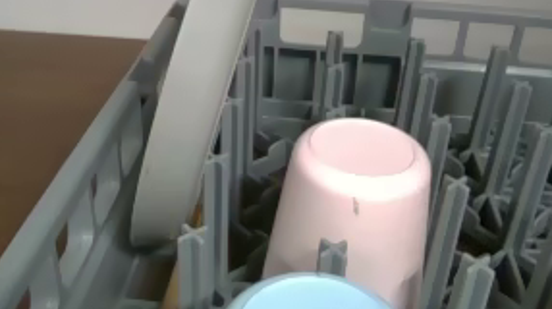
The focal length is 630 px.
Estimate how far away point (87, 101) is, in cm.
52.4
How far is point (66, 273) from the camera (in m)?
0.249
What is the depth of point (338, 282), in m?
0.193
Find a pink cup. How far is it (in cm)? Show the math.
Pixel: (354, 197)
Edge pixels: (283, 195), (425, 230)
Size in pixels = √((425 - 283)² + (230 - 195)²) = 146 px
Physical size ≈ 6.0 cm
Distance from the camera = focal length · physical size / size in pixels = 630 · 6.0 / 146 = 25.9 cm
